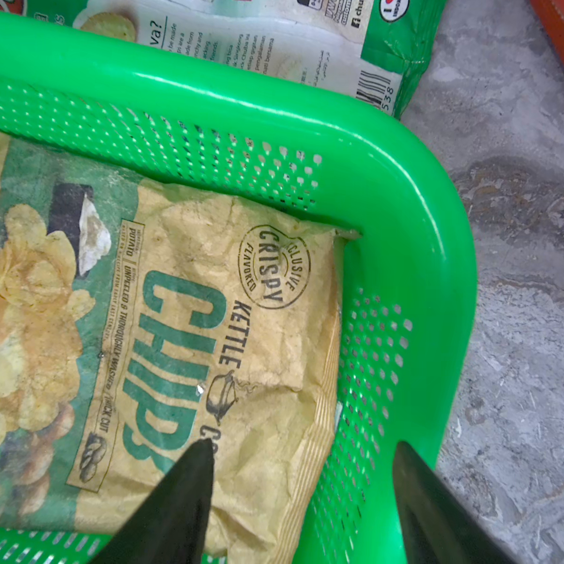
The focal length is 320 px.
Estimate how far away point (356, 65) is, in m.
0.193
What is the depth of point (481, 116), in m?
0.200
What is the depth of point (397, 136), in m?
0.110
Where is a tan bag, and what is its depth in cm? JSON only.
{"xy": [105, 316], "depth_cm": 18.2}
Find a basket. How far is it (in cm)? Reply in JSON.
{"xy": [203, 124], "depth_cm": 12.4}
